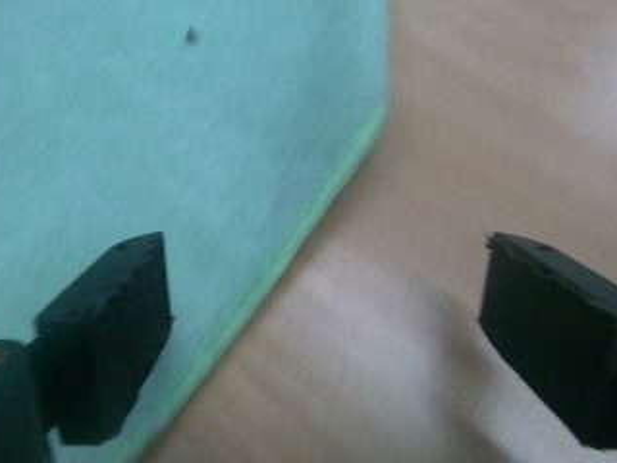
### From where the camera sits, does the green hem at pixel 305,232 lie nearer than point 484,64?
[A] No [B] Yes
B

